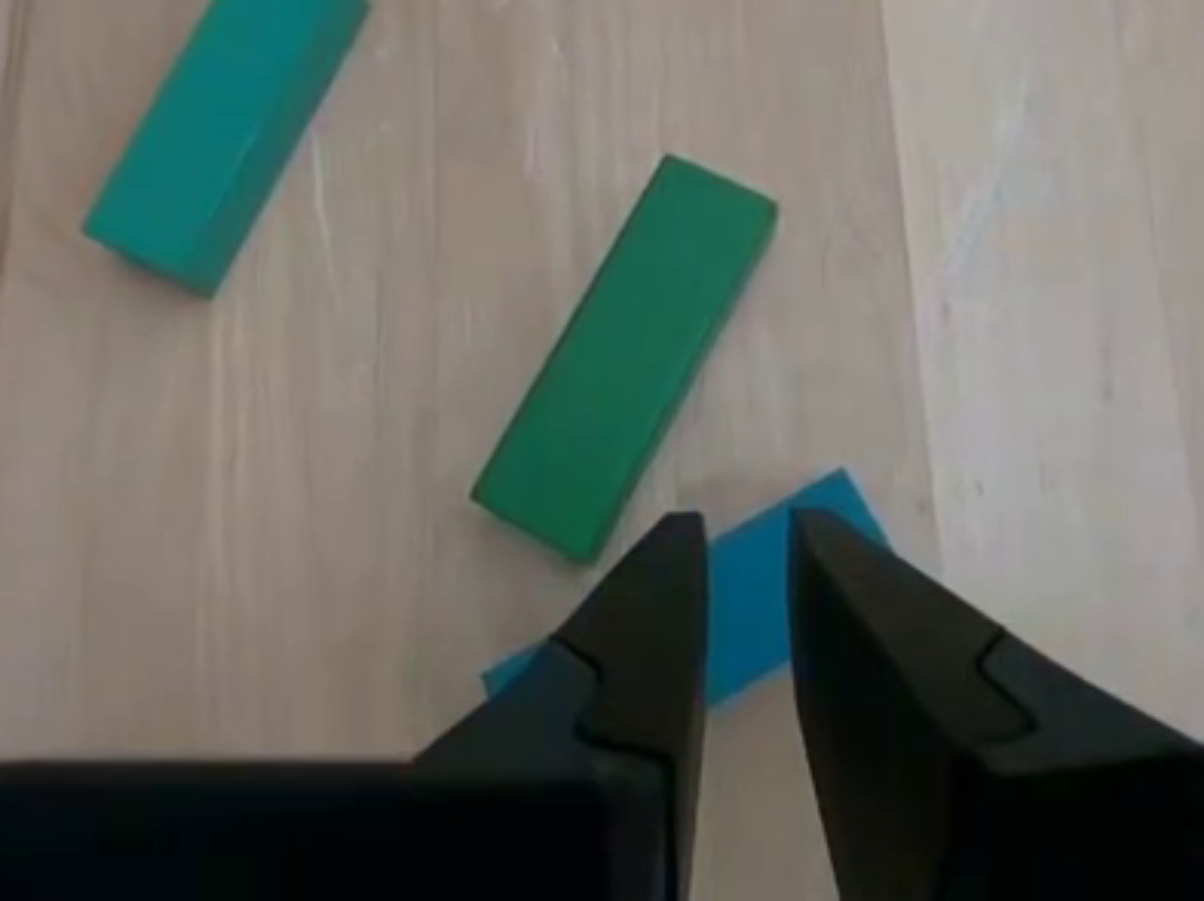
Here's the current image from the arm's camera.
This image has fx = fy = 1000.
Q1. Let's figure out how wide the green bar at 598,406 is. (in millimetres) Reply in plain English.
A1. To fit around the green bar at 598,406, the fingers should spread 23 millimetres.

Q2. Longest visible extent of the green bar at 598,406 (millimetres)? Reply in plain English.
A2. Taking its longest dimension, the green bar at 598,406 measures about 73 millimetres.

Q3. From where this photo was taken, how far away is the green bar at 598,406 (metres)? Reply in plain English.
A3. From where the picture was taken, the green bar at 598,406 is about 0.178 metres away.

